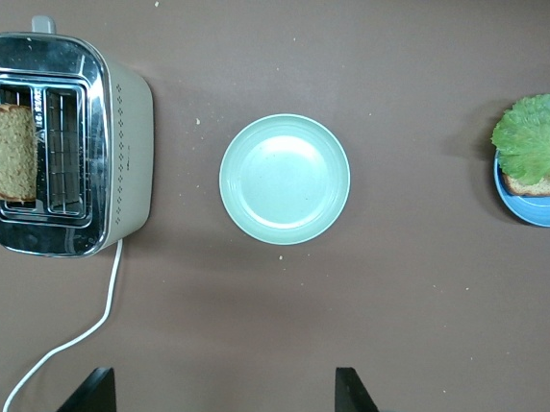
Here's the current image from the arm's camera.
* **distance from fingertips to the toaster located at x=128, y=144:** 38.2 cm
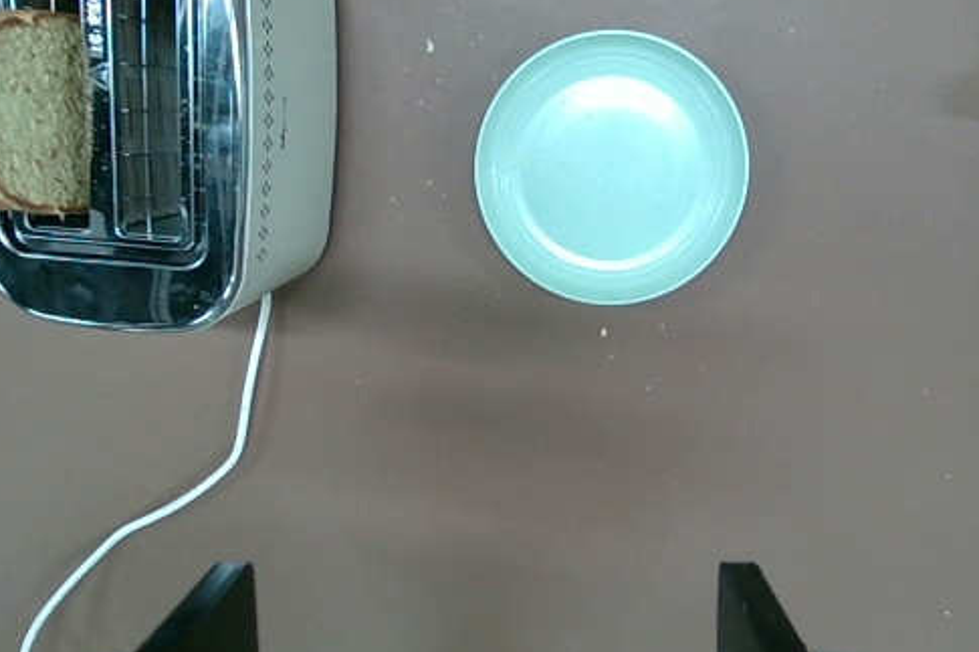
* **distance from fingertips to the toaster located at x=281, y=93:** 37.8 cm
